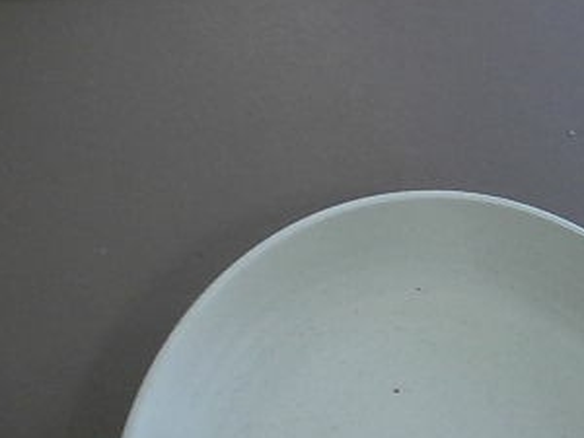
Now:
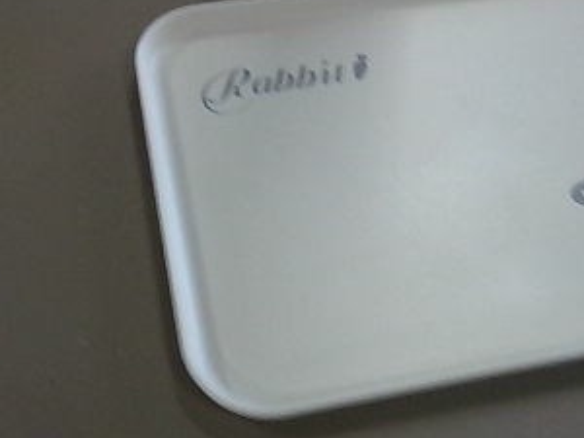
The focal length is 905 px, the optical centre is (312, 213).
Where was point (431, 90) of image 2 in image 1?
out of view
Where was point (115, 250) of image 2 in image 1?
out of view
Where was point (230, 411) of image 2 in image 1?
out of view
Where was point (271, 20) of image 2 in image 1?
out of view
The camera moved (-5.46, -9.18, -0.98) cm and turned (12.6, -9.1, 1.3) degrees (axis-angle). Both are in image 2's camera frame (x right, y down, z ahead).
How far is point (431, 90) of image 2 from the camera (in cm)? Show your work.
Match in image 1: out of view, so can't triangulate
Estimated depth: about 45.7 cm
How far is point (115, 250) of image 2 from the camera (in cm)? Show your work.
Match in image 1: out of view, so can't triangulate
Estimated depth: about 40.2 cm
